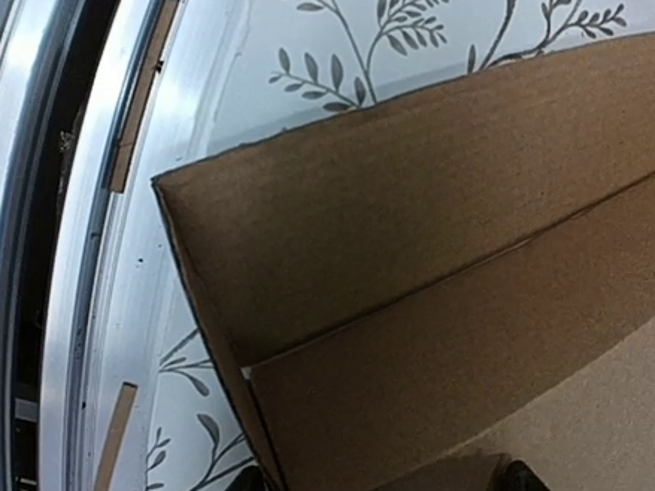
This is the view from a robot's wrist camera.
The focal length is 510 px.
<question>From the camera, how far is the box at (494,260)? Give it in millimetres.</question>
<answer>It's about 143 mm away.</answer>
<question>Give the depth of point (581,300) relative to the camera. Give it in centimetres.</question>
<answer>Roughly 11.2 cm.</answer>
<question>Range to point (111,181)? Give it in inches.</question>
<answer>5.2 in.</answer>
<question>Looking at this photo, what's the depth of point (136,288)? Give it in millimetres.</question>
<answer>Point (136,288) sits about 140 mm away.</answer>
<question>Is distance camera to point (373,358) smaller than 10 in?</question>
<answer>yes</answer>
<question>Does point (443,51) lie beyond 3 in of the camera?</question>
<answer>yes</answer>
